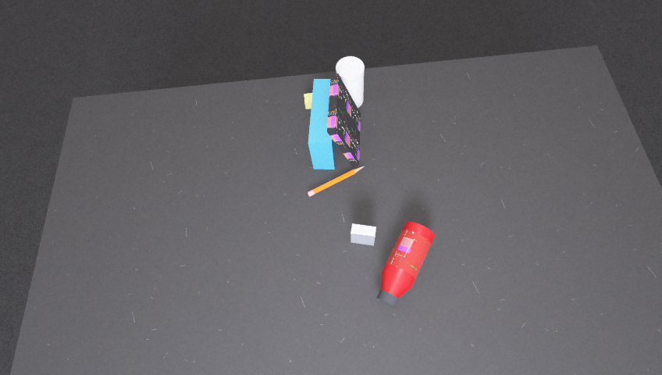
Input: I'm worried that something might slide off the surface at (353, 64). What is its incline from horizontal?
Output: approx. 0°
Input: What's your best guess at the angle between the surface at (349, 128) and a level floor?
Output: approx. 72°
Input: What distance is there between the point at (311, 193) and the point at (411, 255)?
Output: approx. 0.199 meters
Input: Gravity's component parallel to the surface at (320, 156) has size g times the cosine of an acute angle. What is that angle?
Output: approx. 0°
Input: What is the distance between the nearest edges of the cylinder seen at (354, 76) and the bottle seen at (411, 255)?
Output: approx. 0.247 meters
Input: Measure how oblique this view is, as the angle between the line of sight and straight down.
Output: approx. 24°
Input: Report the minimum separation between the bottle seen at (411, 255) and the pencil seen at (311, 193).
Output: approx. 0.127 meters
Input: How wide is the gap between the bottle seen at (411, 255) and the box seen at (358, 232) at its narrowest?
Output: approx. 0.031 meters
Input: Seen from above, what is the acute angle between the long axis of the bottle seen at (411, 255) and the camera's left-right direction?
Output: approx. 62°
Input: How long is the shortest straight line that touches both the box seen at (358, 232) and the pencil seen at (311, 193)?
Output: approx. 0.091 meters
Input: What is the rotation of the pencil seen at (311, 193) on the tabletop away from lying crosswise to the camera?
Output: approx. 28°
